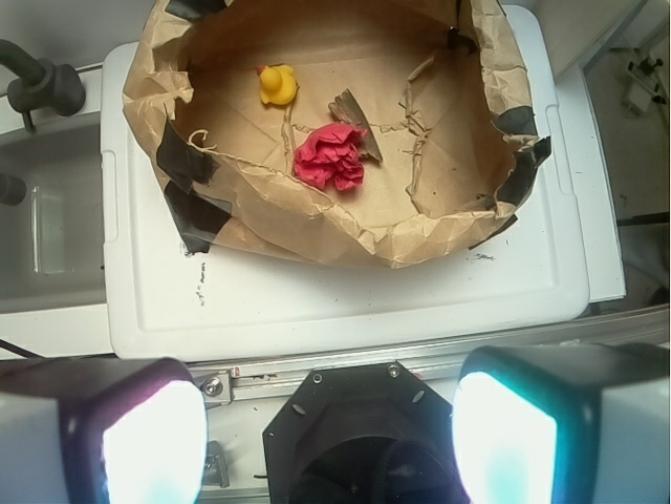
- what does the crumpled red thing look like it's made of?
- crumpled paper
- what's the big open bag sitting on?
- It's sitting on a white plastic lid or board next to a grey sink.
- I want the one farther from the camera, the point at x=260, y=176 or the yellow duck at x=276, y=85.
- the yellow duck at x=276, y=85
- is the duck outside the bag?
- No, the duck is inside it.
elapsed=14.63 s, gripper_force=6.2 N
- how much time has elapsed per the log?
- The elapsed time is 14.63 s.
